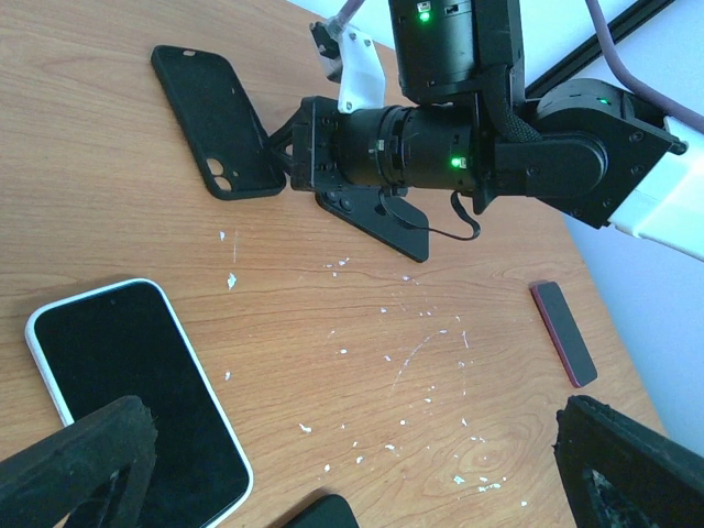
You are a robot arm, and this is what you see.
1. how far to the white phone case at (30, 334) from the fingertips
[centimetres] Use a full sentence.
The distance from the fingertips to the white phone case at (30, 334) is 21.2 cm.
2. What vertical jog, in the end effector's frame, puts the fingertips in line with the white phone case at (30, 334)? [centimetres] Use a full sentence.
The gripper's vertical error to the white phone case at (30, 334), expressed in its own frame, is 5.5 cm down.
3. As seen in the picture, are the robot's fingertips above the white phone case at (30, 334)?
No.
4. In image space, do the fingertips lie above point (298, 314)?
No.
